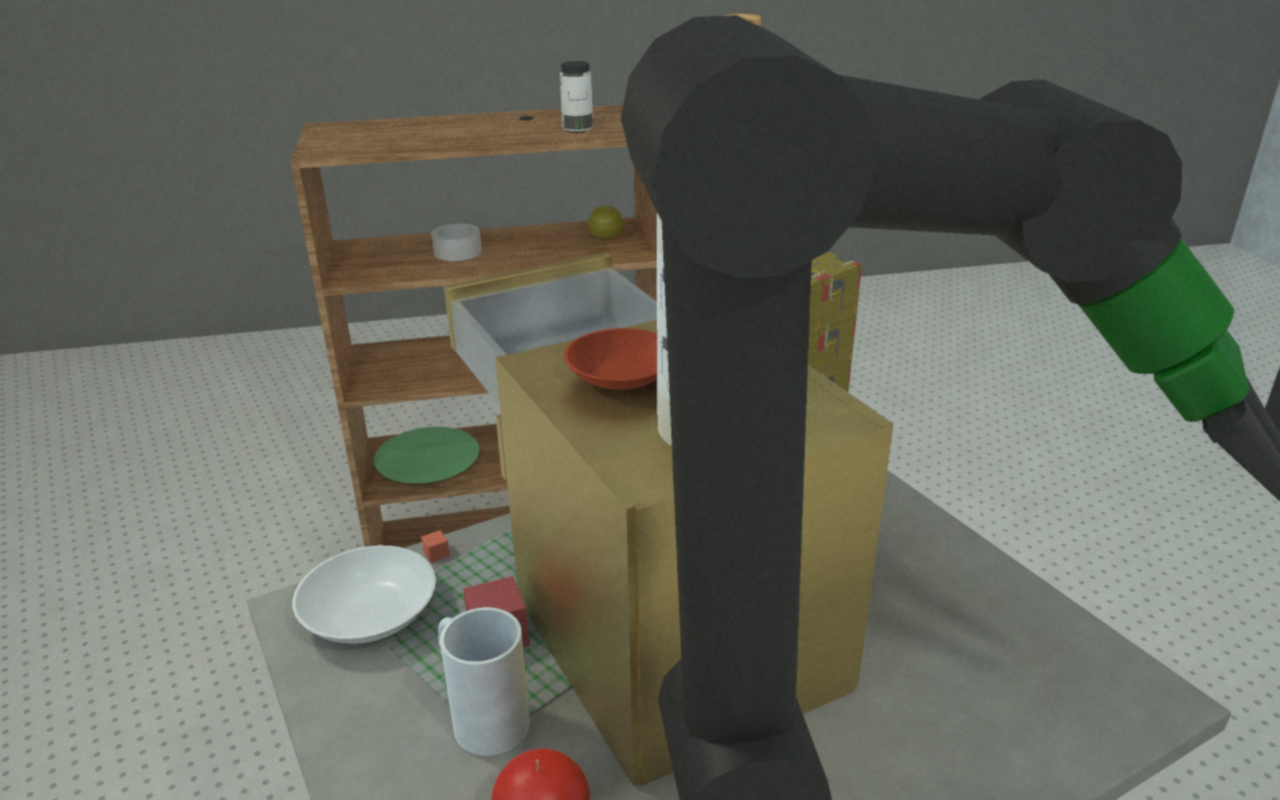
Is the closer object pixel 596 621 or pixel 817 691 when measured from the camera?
pixel 596 621

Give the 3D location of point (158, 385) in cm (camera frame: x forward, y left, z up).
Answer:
(339.5, 166.1, 5.0)

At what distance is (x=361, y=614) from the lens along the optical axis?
1042 millimetres

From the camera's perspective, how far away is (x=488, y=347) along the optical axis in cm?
100.9

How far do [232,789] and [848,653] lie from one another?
153.5cm

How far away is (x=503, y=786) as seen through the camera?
78.1 centimetres

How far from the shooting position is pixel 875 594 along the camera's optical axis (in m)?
1.069

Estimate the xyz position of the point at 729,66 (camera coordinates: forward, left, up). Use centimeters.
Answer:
(38.5, -3.5, 13.0)

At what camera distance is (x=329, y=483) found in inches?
112.86

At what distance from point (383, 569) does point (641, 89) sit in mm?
773

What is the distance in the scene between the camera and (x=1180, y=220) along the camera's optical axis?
431.2 cm

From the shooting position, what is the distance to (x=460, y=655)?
35.34 inches

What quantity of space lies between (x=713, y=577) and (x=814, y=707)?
1.463 ft

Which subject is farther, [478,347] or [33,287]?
[33,287]

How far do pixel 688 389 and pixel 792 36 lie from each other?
3418 millimetres

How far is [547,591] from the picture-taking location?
0.950m

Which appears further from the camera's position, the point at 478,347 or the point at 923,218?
the point at 478,347
